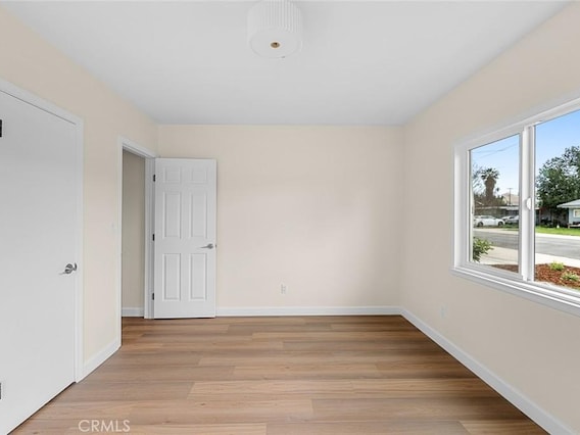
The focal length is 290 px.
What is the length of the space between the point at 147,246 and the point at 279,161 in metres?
2.07

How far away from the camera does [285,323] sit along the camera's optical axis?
370 centimetres

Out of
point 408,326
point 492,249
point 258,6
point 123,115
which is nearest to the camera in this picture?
point 258,6

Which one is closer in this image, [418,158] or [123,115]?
[123,115]

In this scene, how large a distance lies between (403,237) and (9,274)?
397 centimetres

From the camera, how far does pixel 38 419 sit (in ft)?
6.33

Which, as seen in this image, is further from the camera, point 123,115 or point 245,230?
point 245,230

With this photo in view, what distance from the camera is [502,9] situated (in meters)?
1.76

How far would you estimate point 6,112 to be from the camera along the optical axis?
5.68 feet

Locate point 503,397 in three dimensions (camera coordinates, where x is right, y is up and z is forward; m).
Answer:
(1.57, -1.32, 2.18)

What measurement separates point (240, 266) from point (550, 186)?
3.23m

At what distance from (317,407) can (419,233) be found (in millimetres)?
2374

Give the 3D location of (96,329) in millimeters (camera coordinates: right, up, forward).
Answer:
(-1749, -1010, 2619)

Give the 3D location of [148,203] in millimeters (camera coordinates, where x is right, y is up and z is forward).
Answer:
(-1863, 182, 3826)

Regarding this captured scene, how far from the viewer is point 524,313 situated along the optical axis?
2.03 meters

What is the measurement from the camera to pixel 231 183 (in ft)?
13.0

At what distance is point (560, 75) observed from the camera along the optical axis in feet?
5.85

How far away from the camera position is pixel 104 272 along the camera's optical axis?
2729mm

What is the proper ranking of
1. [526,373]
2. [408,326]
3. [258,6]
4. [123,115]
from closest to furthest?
[258,6]
[526,373]
[123,115]
[408,326]

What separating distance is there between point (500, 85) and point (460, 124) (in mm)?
537

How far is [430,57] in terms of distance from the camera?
2.27m

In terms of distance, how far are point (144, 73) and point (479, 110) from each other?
2.86 metres
